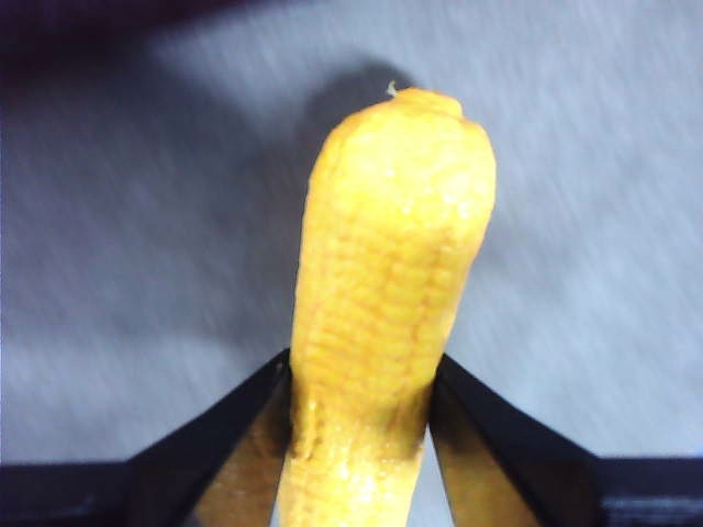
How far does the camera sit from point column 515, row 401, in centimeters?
16.1 cm
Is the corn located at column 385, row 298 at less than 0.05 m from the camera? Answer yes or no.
no
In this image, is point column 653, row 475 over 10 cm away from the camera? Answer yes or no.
no
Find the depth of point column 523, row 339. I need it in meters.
0.156 m
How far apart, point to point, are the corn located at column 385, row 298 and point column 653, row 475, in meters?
0.052 m
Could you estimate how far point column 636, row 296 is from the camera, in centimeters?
15.5 cm
